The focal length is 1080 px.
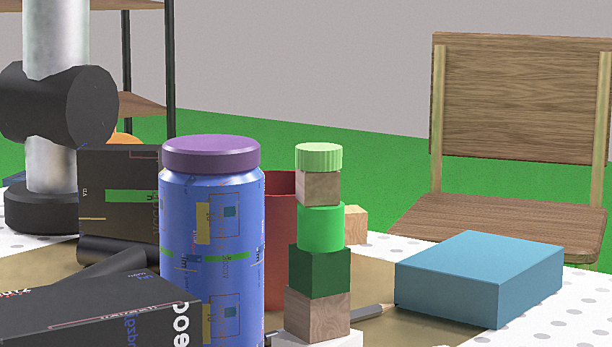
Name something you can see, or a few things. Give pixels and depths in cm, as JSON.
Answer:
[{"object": "jar", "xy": [216, 233], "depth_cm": 64.2}, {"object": "box", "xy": [478, 278], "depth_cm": 75.9}, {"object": "block", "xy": [317, 188], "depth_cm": 60.8}]

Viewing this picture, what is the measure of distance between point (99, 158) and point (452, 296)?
1.123ft

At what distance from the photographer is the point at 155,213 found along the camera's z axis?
944 millimetres

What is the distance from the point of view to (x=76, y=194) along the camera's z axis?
99.3 cm

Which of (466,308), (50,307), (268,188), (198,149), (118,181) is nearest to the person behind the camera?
(50,307)

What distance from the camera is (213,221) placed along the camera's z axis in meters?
0.640

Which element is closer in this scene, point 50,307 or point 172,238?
point 50,307

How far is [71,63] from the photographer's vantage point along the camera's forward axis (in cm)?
97.8

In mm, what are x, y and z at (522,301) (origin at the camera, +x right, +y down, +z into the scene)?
(157, 92, 785)

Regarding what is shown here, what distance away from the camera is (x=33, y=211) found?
3.207ft

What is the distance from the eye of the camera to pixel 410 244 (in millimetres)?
968

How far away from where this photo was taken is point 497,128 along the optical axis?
2.560 meters

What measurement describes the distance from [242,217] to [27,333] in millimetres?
164

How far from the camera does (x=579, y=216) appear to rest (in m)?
2.430

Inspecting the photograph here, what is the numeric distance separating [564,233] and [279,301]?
1.603 metres

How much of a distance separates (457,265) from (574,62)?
1.788 m

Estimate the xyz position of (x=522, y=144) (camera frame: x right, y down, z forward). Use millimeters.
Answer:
(510, -67, 2550)

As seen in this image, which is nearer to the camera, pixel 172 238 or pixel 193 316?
pixel 193 316
